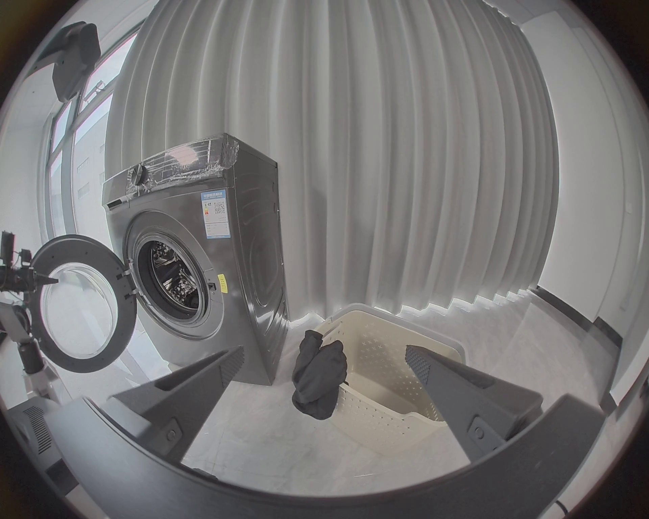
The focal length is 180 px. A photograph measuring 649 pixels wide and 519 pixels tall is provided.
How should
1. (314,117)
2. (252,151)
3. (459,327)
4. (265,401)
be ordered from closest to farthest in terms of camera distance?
(252,151) < (265,401) < (314,117) < (459,327)

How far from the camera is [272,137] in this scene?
0.658 m

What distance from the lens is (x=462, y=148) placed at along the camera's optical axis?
662mm

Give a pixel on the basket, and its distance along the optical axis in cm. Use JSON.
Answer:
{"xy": [385, 351], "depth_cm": 52.9}

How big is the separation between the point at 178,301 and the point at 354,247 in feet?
2.739

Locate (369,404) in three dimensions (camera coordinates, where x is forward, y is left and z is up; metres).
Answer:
(0.280, -0.089, -0.288)

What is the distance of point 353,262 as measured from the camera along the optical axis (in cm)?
92.3

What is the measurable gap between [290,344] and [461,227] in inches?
43.46

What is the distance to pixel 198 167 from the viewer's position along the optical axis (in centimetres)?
30.7

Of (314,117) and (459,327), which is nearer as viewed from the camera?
(314,117)

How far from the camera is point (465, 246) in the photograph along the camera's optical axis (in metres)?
0.839

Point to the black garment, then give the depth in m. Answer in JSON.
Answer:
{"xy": [319, 375], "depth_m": 0.327}

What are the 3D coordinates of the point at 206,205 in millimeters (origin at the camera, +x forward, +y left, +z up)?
(344, 271, 124)

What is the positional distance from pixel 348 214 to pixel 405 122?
52.5 cm

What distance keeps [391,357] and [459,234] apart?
777mm

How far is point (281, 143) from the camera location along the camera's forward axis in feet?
2.126

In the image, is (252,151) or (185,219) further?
(252,151)

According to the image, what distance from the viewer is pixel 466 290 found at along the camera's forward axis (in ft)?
3.241

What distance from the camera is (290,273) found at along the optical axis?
2.805 feet
